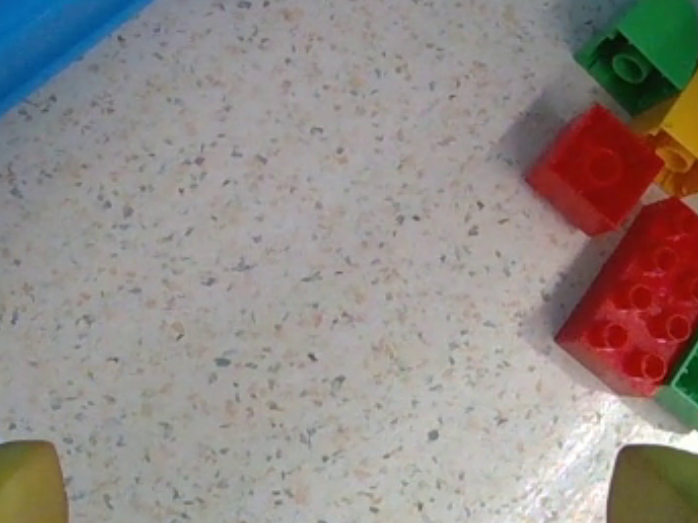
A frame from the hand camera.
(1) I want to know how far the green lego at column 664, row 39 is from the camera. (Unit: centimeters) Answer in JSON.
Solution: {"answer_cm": 26.8}
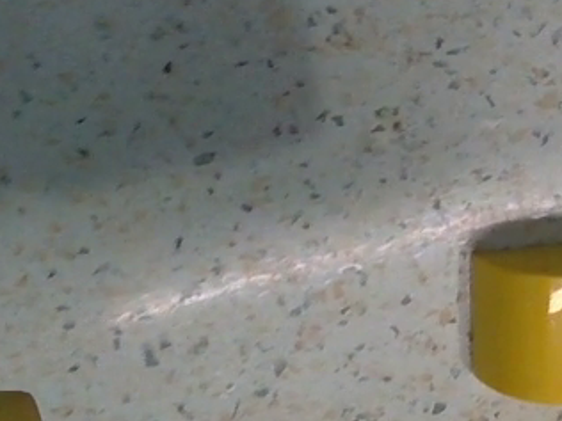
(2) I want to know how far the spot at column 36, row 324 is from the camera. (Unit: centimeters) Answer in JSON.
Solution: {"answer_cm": 15.6}
